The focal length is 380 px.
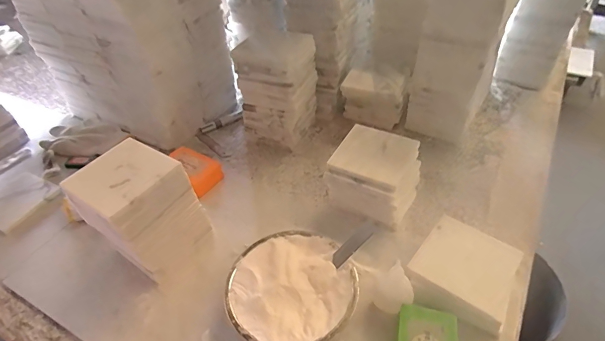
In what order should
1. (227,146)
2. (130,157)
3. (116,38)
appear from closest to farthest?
(130,157) < (116,38) < (227,146)

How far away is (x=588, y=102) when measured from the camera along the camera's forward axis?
2017 mm

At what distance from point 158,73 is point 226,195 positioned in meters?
0.236

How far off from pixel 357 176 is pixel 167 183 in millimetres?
242

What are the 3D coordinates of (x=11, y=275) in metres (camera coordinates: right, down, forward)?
(-0.410, 0.147, 0.536)

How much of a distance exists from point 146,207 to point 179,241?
86mm

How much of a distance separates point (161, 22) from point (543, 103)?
0.727 m

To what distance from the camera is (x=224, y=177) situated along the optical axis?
2.118ft

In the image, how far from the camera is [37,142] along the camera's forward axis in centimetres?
77.5

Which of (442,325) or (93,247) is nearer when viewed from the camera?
(442,325)

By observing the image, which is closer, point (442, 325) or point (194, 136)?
point (442, 325)

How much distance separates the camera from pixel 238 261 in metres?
0.471

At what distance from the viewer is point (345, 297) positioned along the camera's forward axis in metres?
0.428

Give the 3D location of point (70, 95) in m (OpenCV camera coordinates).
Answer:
(-0.492, -0.159, 0.808)

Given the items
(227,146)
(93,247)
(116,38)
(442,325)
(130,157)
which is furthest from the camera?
(227,146)

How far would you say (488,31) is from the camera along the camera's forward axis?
1.734 feet

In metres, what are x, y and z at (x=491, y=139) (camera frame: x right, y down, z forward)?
(0.339, -0.055, 0.684)

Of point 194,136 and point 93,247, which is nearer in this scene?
point 93,247

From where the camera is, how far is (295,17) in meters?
0.681

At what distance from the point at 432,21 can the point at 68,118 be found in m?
0.773

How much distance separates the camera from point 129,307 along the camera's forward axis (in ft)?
1.564

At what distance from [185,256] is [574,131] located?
234.6 centimetres

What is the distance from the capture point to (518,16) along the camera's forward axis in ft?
2.350
